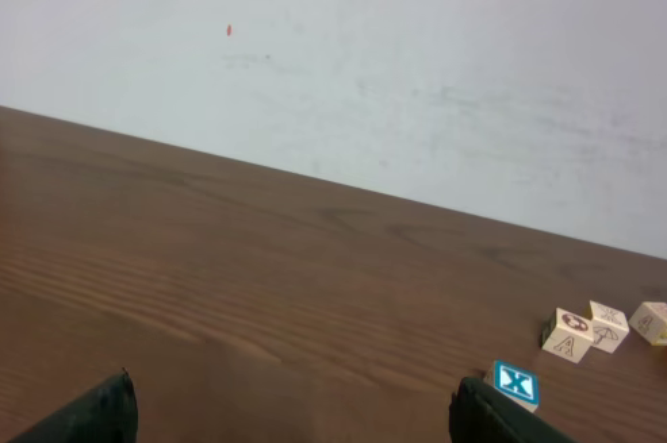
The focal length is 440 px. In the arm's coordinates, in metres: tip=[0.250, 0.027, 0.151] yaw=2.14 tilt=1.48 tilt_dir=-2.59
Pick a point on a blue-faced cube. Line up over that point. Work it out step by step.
Blue-faced cube: at (514, 385)
Spot straight below the gripper: below the image
Offset right in the image ≈ 0.178 m
Offset up in the image ≈ 0.140 m
Image right, in the arm's axes = (cos(yaw), sin(yaw)) = (cos(2.14), sin(2.14)) = (-0.539, 0.842)
Image up, in the arm's axes = (-sin(yaw), cos(yaw)) = (-0.842, -0.539)
Move = offset right * image right + offset up * image up = 0.178 * (-0.539, 0.842) + 0.140 * (-0.842, -0.539) = (-0.214, 0.074) m
Target = tip + move = (0.250, 0.027) + (-0.214, 0.074) = (0.036, 0.101) m
Distance to move = sqrt((-0.214)^2 + 0.074^2) = 0.226 m
Lined up before the move (within 0.02 m)? 0.226 >= 0.02, so no
